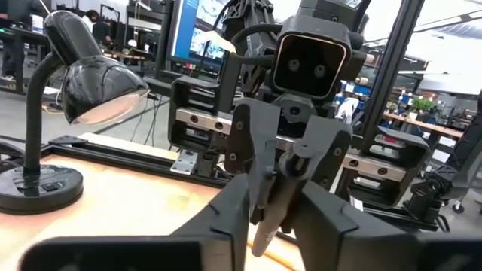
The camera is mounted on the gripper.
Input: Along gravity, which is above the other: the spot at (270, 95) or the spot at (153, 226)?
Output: spot at (270, 95)
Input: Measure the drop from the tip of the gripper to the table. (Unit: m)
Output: 0.252
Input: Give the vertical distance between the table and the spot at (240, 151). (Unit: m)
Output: 0.242
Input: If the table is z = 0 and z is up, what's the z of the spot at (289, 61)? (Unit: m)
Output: 0.308
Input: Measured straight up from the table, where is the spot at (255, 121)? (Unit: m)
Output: 0.267
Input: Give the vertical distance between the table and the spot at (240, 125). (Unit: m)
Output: 0.260
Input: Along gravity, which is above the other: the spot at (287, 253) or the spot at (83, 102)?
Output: spot at (83, 102)
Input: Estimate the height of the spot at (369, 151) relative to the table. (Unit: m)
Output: 0.261
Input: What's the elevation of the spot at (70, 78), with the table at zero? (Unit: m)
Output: 0.223
